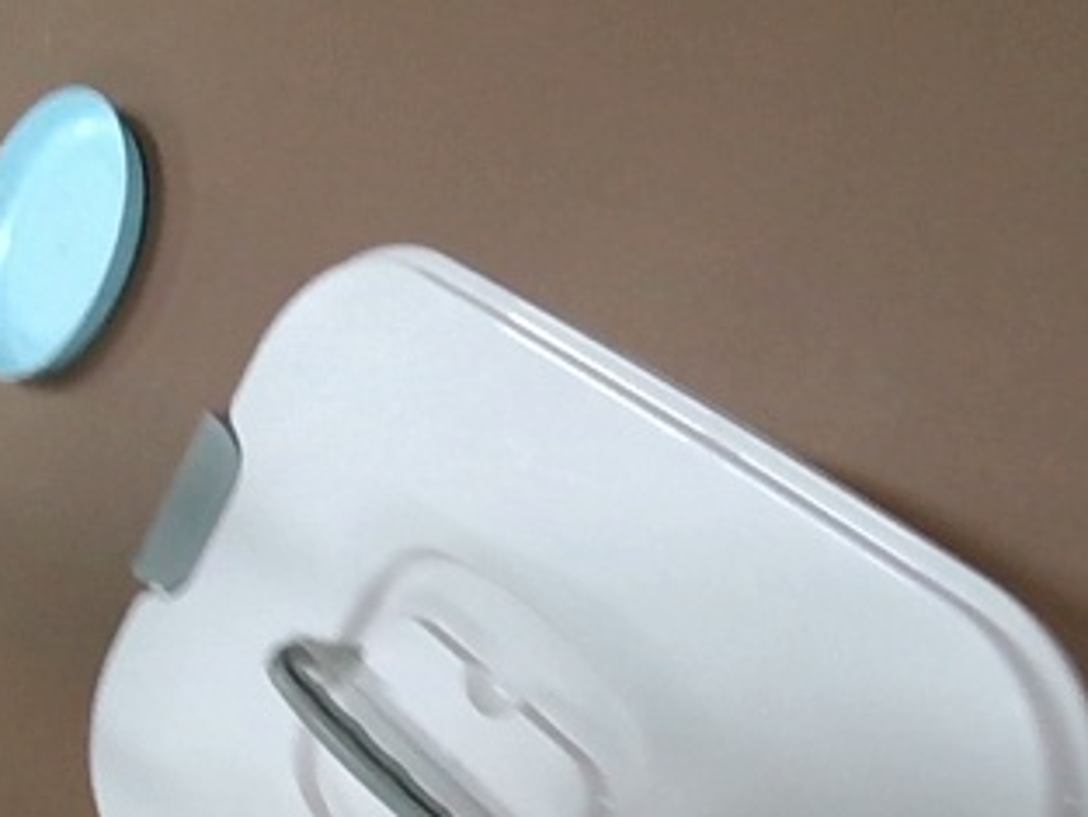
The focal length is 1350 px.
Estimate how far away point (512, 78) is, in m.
0.637
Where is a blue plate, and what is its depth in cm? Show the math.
Location: (50, 241)
Edge pixels: (5, 377), (99, 96)
Apparent span = √((99 − 5)² + (377 − 96)²) = 296 px
True span ≈ 18.4 cm
Depth = focal length × true span / apparent span = 1350 × 18.4 / 296 = 83.9 cm
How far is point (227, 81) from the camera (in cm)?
77.9
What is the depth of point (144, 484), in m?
0.766
